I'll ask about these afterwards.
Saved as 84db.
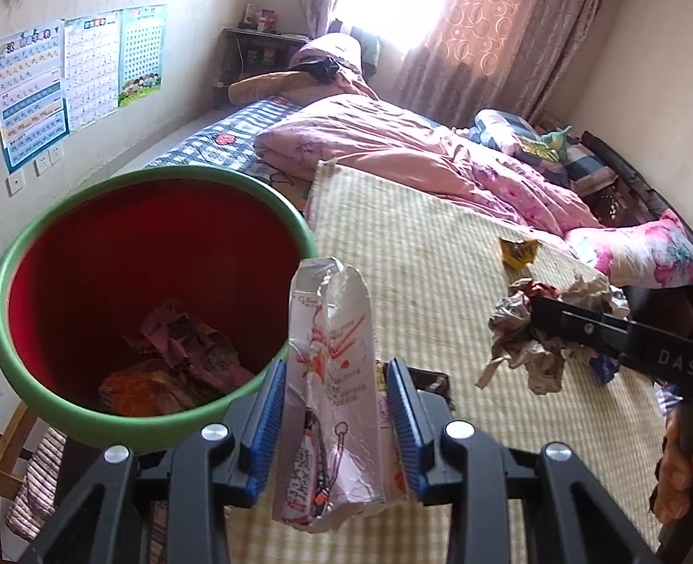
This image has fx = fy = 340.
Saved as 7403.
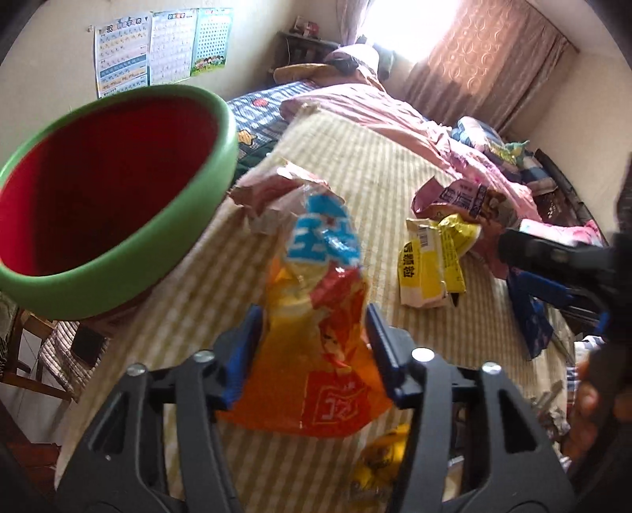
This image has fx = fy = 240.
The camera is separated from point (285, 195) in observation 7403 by 6.1 inches.
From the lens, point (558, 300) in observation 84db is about 6.3 inches away.
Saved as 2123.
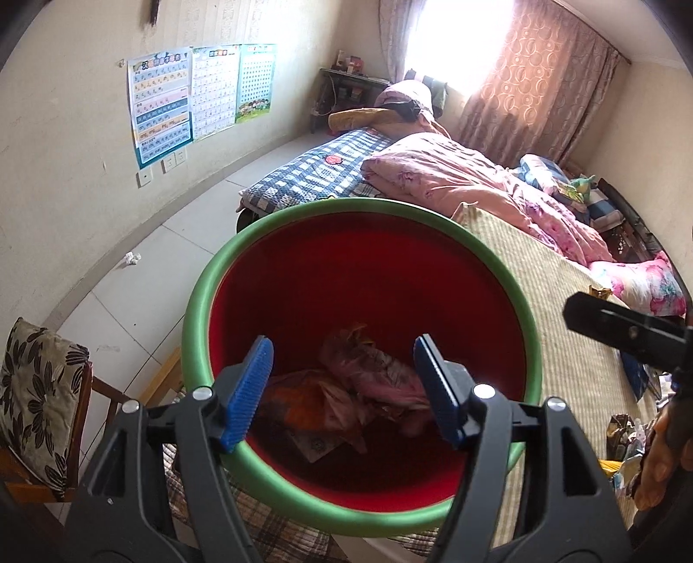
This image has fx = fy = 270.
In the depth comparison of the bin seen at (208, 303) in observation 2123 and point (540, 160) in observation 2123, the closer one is the bin seen at (208, 303) in observation 2123.
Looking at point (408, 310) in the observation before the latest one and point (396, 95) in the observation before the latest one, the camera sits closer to point (408, 310) in the observation before the latest one.
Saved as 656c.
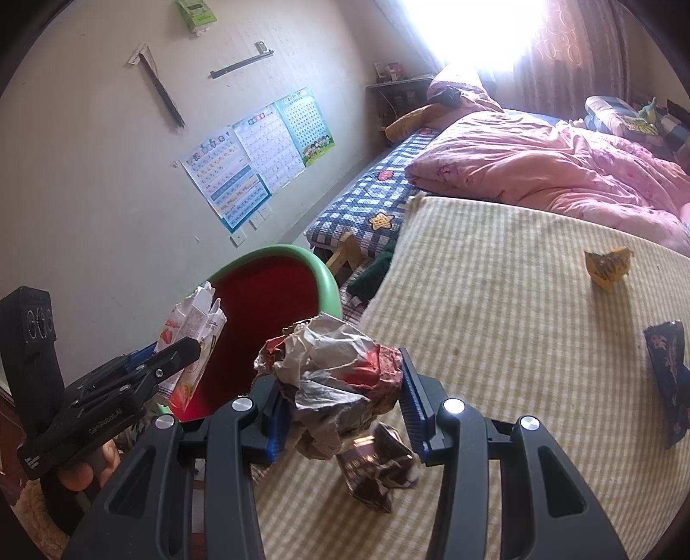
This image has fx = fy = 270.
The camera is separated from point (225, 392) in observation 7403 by 2.4 inches.
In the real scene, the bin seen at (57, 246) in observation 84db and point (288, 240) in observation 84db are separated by 7.8 inches, point to point.
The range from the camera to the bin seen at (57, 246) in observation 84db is 7.8 inches.
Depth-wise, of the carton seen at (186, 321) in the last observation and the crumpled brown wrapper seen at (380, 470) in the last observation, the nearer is the crumpled brown wrapper.
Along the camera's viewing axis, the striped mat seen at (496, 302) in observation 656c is 8.8 inches out.
